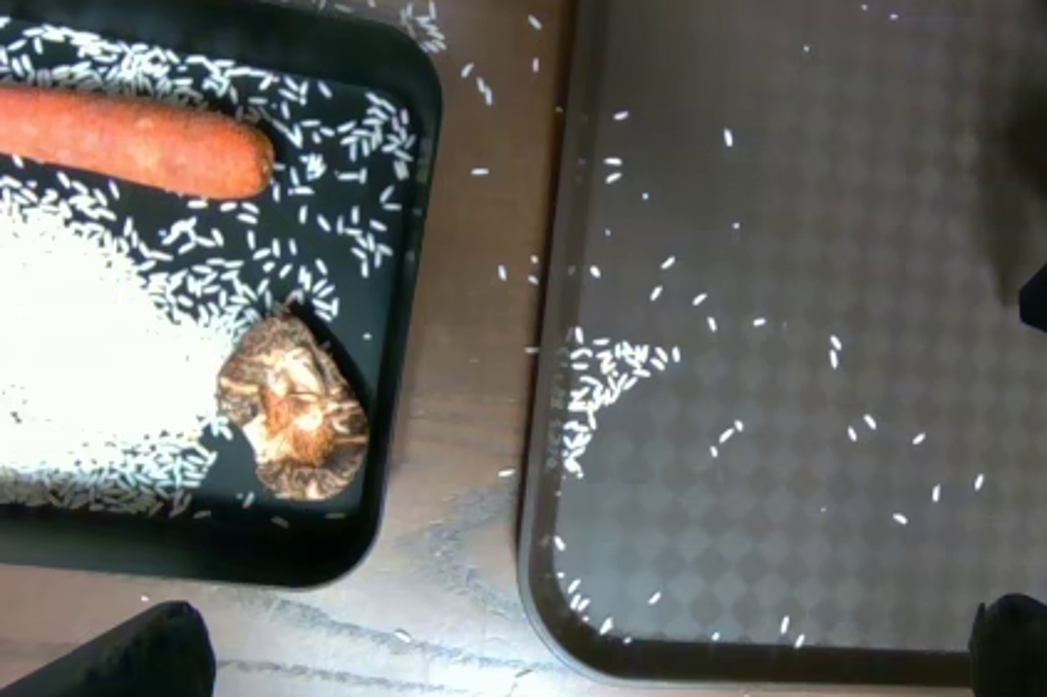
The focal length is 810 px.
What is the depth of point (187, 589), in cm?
28.9
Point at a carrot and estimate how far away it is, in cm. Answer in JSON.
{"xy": [177, 147], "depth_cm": 26.1}
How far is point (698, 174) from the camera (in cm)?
32.3
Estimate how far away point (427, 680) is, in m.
0.30
